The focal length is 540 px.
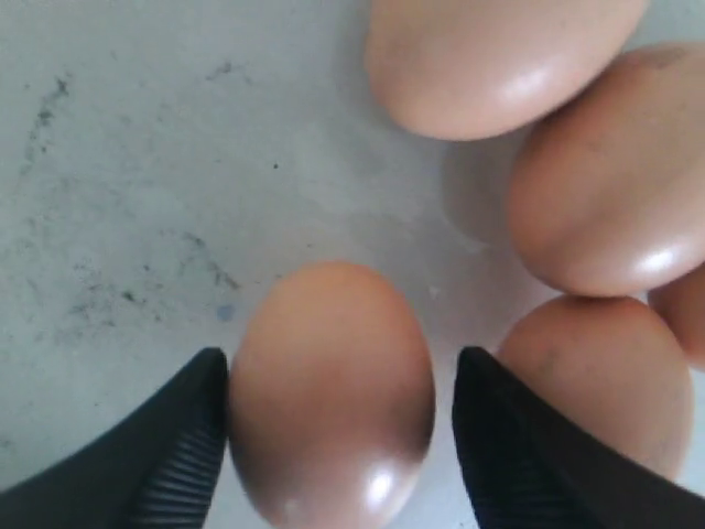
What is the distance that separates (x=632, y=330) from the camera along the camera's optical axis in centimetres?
10.8

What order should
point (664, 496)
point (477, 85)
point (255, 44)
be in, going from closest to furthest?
point (664, 496) < point (477, 85) < point (255, 44)

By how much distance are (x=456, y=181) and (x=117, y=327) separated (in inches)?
3.72

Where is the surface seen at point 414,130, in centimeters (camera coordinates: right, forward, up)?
(1.3, 10.7, 2.2)

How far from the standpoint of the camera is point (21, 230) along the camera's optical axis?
0.129m

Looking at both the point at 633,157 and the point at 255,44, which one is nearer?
the point at 633,157

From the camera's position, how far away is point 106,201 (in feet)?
0.429

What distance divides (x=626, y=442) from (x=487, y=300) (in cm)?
5.6

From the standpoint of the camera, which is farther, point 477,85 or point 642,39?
point 642,39

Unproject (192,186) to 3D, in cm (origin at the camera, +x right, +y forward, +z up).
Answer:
(-3.9, 13.4, 1.3)

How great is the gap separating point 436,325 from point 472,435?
0.047 metres

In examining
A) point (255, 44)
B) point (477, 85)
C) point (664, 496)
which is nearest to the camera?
point (664, 496)

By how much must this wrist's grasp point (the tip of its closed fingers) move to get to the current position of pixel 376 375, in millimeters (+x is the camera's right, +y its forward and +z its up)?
(5, -22, 8)

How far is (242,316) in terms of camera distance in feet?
0.464

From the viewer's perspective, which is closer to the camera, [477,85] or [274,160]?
[477,85]

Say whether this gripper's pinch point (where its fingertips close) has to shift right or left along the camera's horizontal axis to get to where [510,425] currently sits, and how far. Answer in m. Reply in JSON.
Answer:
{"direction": "right", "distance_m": 0.026}

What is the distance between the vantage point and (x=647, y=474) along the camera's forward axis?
0.233 feet

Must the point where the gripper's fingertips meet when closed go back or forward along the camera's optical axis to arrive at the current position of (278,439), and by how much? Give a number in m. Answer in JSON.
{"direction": "back", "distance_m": 0.024}

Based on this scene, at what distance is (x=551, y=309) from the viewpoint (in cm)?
11.8

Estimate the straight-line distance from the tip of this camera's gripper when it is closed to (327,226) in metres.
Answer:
0.042

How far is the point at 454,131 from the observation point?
102 millimetres

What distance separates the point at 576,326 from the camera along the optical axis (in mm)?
110

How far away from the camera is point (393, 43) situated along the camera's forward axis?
9.7 cm

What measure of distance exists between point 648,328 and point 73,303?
0.129 meters

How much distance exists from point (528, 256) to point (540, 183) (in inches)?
0.67

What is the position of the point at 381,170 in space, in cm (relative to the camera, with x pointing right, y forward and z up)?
(0.8, 14.1, 1.8)

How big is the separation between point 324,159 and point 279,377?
0.061 meters
